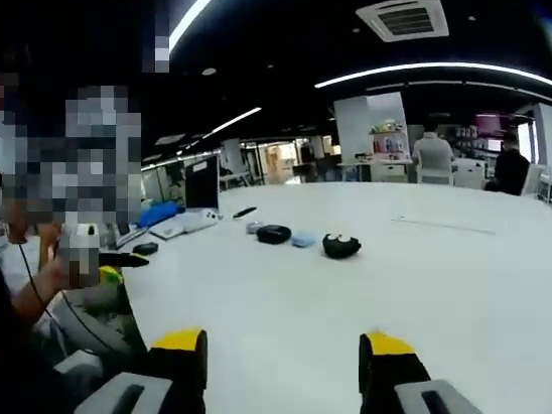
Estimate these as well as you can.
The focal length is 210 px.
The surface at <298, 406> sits 11.6 cm from the camera.
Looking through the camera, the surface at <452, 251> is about 28.1 cm away.
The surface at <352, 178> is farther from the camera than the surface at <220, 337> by 394.6 cm.
